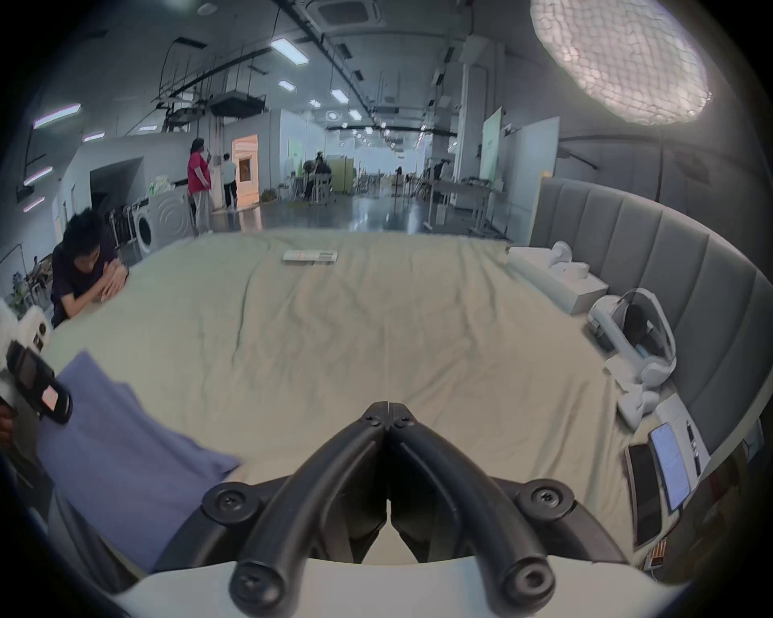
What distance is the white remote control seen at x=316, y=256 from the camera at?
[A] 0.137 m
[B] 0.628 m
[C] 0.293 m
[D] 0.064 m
[B] 0.628 m
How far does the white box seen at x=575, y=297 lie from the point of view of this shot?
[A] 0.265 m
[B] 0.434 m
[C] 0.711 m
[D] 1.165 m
[B] 0.434 m
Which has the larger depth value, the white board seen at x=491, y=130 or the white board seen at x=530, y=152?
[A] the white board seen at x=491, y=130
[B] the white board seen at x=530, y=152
[A] the white board seen at x=491, y=130
